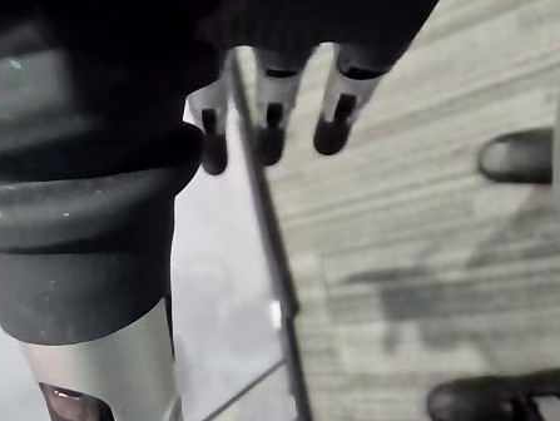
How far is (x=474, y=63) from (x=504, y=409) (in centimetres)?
46.7

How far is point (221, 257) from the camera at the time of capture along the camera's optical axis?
0.527 metres

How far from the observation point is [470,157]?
0.561m

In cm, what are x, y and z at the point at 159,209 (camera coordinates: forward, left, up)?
(6.0, 2.0, 0.0)

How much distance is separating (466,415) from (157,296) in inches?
23.76

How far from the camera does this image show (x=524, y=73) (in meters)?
0.539

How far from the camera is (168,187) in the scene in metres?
0.059

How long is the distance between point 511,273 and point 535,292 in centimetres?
3.4

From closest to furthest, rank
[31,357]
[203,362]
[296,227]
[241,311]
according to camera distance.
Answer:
1. [31,357]
2. [203,362]
3. [241,311]
4. [296,227]

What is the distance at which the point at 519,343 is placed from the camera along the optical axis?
537mm

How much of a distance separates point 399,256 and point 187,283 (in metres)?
0.326

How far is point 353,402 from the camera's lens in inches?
24.49

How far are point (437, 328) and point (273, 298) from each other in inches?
9.57

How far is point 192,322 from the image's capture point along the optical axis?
1.450ft

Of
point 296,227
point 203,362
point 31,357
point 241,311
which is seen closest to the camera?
point 31,357

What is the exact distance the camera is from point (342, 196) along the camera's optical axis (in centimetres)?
63.3

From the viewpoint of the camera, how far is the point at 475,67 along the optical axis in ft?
1.842

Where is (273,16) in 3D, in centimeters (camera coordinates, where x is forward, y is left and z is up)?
(6.8, 0.1, 3.5)

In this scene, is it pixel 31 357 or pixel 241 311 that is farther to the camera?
pixel 241 311

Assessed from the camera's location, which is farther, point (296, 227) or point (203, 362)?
point (296, 227)

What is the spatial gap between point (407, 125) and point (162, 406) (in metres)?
0.585

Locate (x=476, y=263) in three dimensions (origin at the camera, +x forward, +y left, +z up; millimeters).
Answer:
(558, -269, -73)
